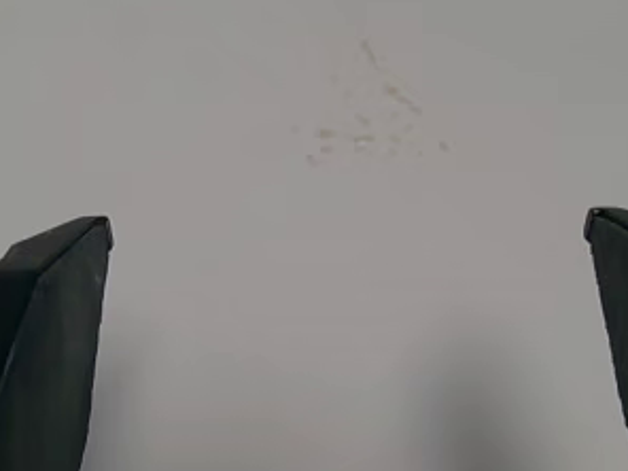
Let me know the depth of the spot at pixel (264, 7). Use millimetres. Close to 247 mm.
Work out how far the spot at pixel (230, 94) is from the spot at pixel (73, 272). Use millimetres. Roughly 128 mm.
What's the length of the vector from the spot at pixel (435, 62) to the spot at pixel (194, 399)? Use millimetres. Approximately 119 mm.
